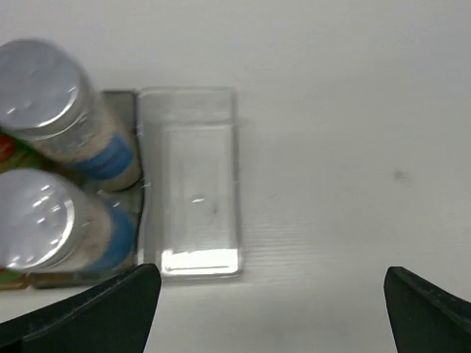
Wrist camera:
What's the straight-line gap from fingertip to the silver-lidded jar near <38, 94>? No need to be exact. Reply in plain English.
Straight-line range from the fingertips to the silver-lidded jar near <38, 94>: 18 cm.
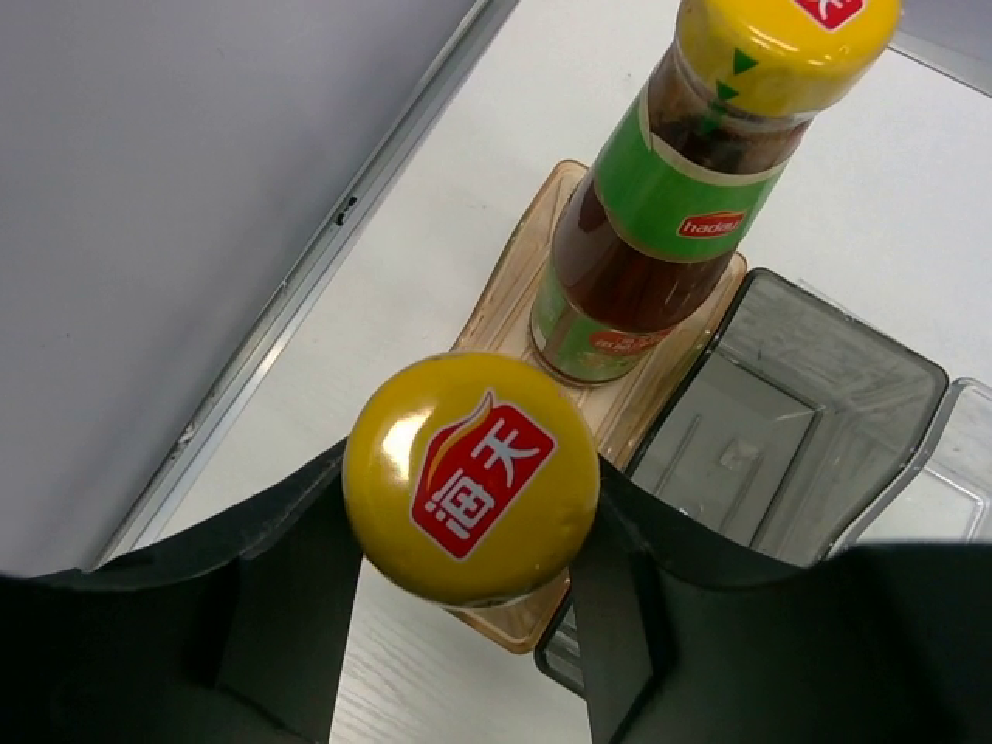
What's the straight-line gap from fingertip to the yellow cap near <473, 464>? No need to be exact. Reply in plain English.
Straight-line range from the fingertips to the yellow cap near <473, 464>: 5 cm.
